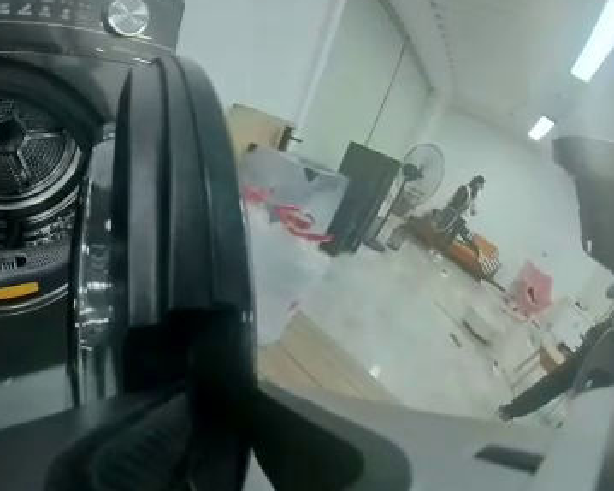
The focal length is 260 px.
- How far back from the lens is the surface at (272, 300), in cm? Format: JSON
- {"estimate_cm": 89.1}
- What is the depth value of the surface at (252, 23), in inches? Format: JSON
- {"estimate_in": 46.2}
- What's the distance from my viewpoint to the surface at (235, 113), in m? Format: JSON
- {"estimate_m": 1.394}
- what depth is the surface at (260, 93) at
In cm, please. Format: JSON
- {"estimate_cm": 150.3}
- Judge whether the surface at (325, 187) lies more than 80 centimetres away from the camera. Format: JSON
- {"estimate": true}
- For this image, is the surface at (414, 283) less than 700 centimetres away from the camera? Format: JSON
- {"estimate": true}
